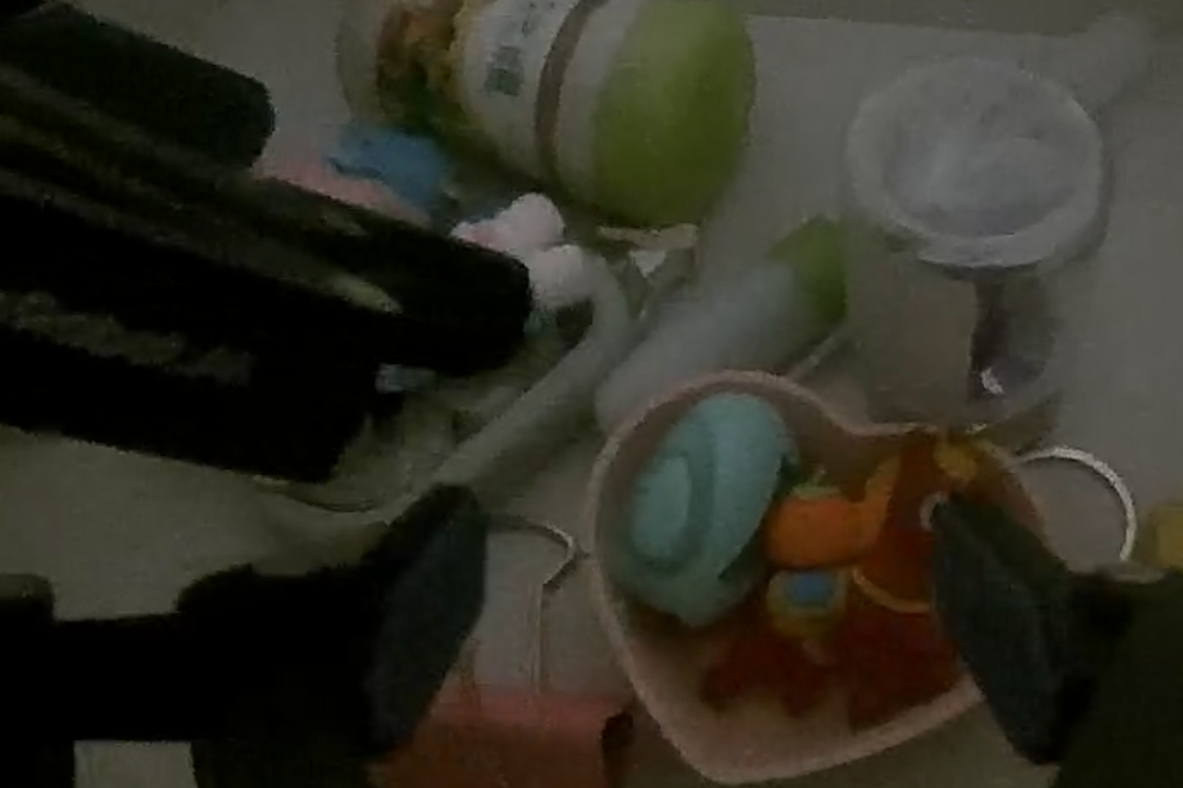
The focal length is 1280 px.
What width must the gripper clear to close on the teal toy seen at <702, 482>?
Around 1.9 centimetres
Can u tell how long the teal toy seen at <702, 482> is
Around 3.6 centimetres
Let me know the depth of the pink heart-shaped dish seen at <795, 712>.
Around 17.5 centimetres
